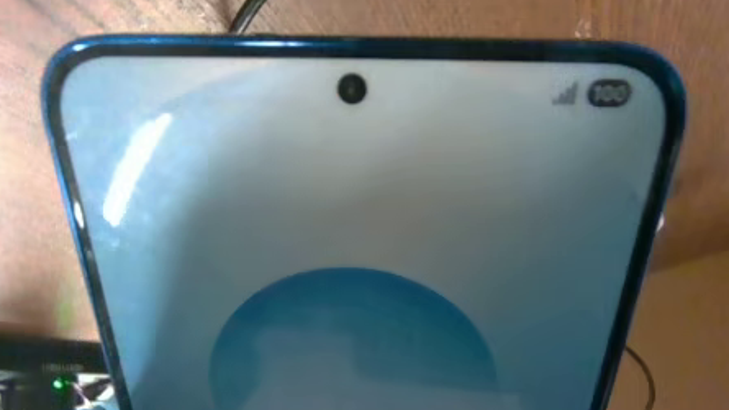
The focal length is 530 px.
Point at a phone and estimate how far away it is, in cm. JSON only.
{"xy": [362, 207], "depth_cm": 6.6}
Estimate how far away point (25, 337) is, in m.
0.454
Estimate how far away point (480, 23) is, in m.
0.216
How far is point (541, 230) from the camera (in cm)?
6.6
